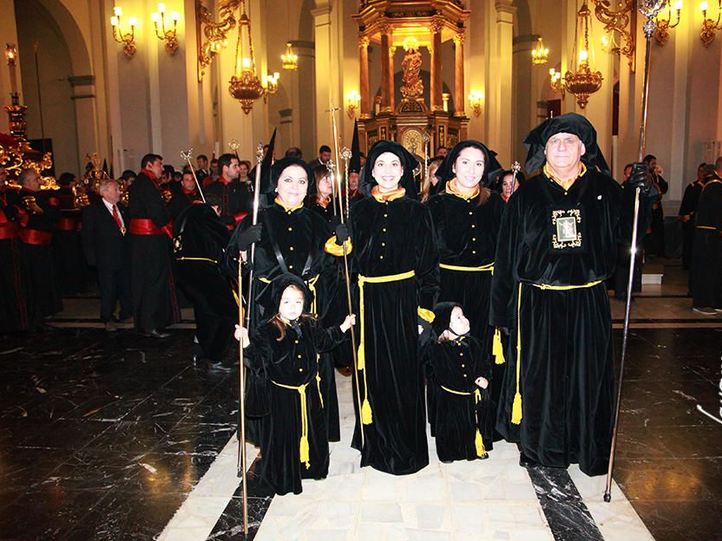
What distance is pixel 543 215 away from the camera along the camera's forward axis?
12.5 ft

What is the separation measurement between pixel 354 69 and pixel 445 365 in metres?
17.5

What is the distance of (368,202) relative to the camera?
397 centimetres

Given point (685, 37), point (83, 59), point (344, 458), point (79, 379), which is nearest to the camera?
point (344, 458)

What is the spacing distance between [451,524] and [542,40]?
22.5m

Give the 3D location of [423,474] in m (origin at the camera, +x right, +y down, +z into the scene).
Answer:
(0.41, 1.33, 4.01)

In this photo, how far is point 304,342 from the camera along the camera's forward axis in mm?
3706

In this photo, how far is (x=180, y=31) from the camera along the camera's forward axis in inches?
470

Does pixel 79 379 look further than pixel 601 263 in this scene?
Yes

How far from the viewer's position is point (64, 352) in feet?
23.3

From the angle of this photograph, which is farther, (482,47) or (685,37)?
(482,47)

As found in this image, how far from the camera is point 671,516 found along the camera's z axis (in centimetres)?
342

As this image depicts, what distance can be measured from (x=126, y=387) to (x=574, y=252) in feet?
14.0

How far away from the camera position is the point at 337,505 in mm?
3626

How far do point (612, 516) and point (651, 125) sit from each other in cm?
1103

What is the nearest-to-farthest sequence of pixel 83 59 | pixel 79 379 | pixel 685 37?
pixel 79 379 < pixel 685 37 < pixel 83 59

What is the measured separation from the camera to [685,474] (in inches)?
153

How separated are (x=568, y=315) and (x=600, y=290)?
27cm

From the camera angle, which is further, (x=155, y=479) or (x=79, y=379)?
(x=79, y=379)

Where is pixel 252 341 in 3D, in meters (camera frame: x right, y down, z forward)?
(-0.63, 0.41, 3.60)

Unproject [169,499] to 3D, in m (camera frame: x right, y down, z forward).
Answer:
(-1.16, 1.40, 3.78)

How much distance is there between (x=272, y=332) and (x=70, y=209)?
8.79 meters

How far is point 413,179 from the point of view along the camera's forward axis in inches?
160
